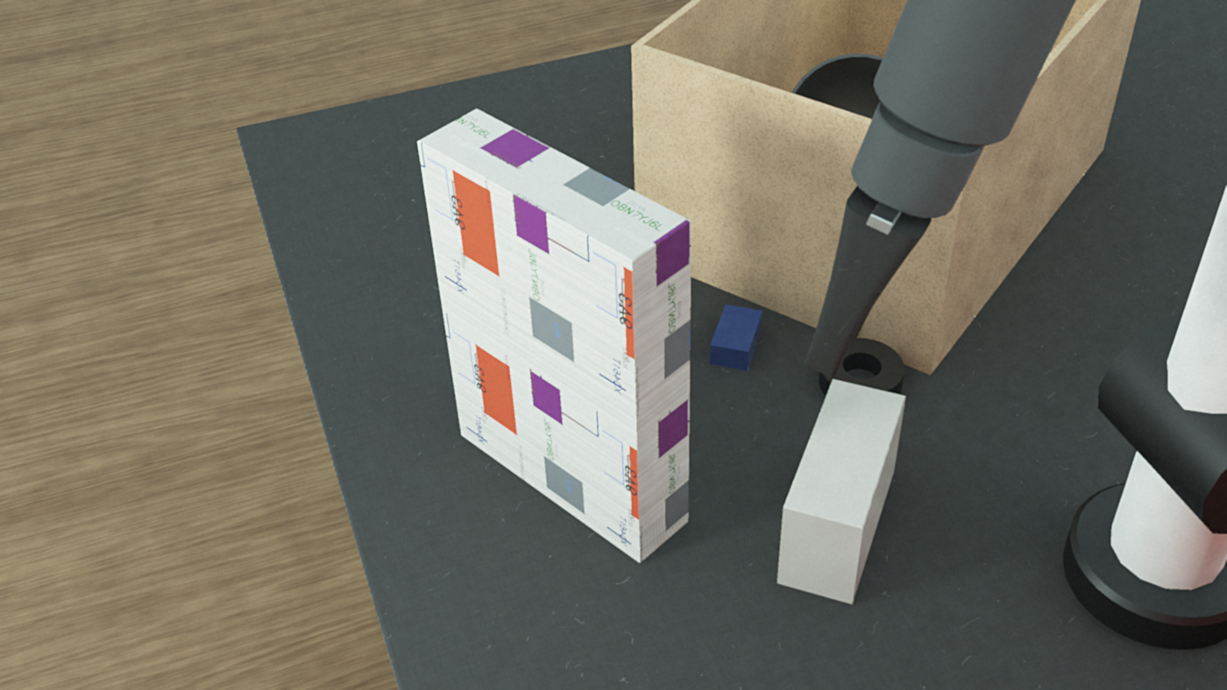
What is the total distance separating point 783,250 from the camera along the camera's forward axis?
115.8 centimetres

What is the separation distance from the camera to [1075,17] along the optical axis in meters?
1.31

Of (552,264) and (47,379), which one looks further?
(47,379)

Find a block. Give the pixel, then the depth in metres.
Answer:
(735, 337), 1.150 metres

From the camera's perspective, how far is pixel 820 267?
114.4 cm

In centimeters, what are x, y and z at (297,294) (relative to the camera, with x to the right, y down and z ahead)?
(-29.0, -4.6, 124.5)

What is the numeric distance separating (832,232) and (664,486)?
0.915 feet

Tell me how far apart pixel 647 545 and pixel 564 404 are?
0.418ft

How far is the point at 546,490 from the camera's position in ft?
3.44

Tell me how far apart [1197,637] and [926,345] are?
316 millimetres

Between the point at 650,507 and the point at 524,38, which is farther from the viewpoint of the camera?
the point at 524,38

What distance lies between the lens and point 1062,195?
130.3 cm

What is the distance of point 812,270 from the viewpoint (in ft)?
3.78

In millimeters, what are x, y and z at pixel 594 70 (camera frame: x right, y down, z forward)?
(-21, -308, 1524)

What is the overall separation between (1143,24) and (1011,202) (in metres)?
0.56

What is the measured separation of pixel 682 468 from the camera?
3.218 ft

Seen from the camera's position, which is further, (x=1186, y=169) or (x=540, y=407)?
(x=1186, y=169)

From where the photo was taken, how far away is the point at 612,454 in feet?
3.10
